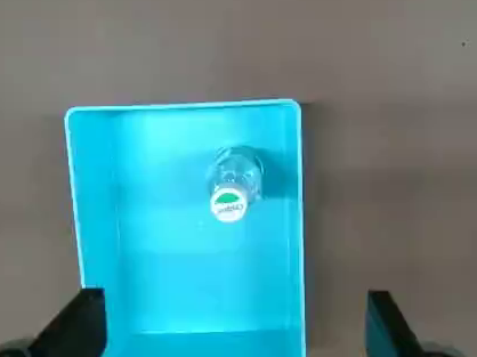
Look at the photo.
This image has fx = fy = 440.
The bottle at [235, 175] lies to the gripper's left.
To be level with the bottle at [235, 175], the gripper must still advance 293 mm.
